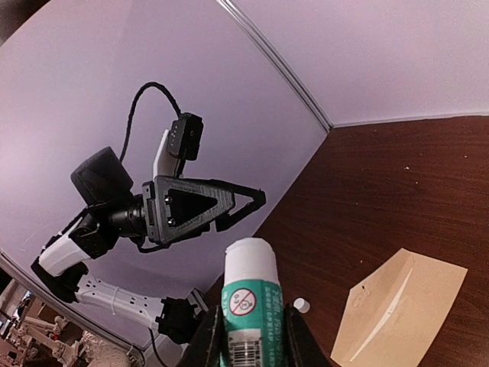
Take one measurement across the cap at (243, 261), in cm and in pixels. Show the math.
Real span ≈ 1.9 cm
Endpoints: (225, 262), (275, 260)
Apparent span = √((275 - 225)² + (262 - 260)²) = 50 px
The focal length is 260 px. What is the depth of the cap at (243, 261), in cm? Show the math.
Depth = focal length × real span / apparent span = 260 × 1.9 / 50 = 9.9 cm
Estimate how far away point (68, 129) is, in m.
0.547
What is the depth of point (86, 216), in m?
0.322
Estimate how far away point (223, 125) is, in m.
0.750
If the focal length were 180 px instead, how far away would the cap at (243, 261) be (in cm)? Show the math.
Depth = focal length × real span / apparent span = 180 × 1.9 / 50 = 6.8 cm
